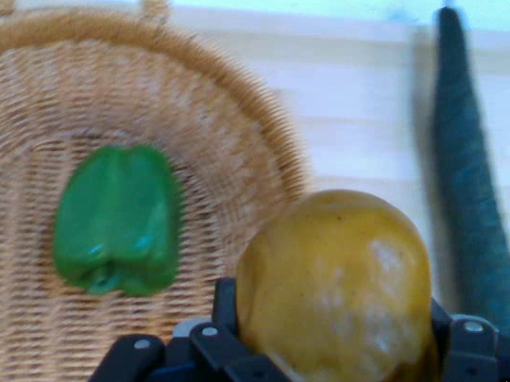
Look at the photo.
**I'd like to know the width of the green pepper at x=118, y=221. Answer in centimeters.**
I'd say 7.0 cm.

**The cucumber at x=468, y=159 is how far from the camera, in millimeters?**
384 mm or so.

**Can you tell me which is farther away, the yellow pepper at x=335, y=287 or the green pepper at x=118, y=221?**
The more distant is the green pepper.

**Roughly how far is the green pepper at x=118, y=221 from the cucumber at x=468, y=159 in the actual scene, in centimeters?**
It's about 23.8 cm.

